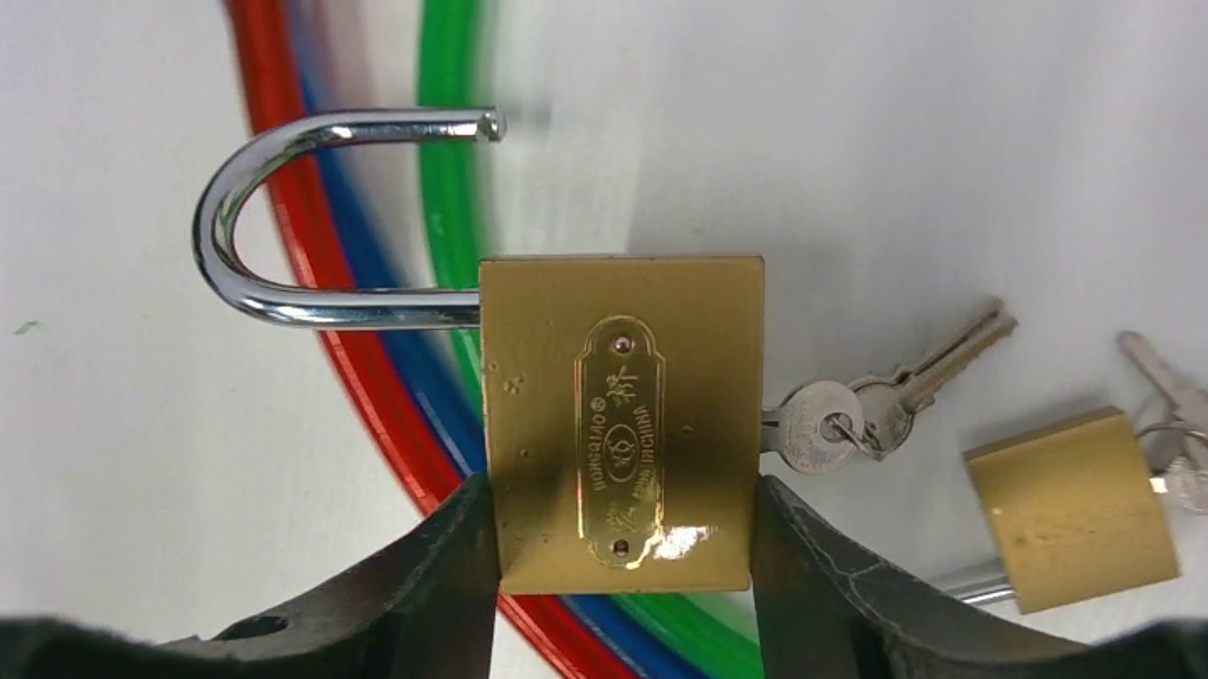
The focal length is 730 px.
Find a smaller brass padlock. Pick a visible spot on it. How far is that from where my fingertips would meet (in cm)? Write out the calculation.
Where the fingertips would meet: at (628, 489), depth: about 15.0 cm
Smaller brass padlock: at (1074, 513), depth: about 15.0 cm
Forward = object depth - fingertip depth = 15.0 - 15.0 = 0.0 cm
Right of the fingertips: about 9.2 cm
Down from the fingertips: about 0.5 cm
Total distance = sqrt(forward^2 + right^2 + down^2) = sqrt(0.0^2 + 9.2^2 + 0.5^2) = 9.2 cm
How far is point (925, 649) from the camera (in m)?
0.063
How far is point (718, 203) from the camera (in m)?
0.161
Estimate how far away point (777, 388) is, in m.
0.166
